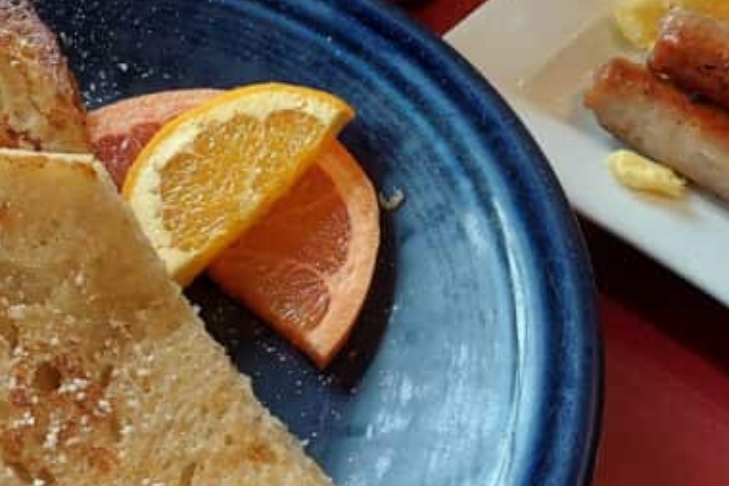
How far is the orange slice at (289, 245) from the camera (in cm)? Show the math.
Edge pixels: (102, 106), (344, 346)
Physical span: about 7.7 cm
Apparent span = sqrt((344 - 102)^2 + (346 - 106)^2) = 341 px
Focal length: about 1500 px
Depth = focal length * physical span / apparent span = 1500 * 7.7 / 341 = 33.9 cm
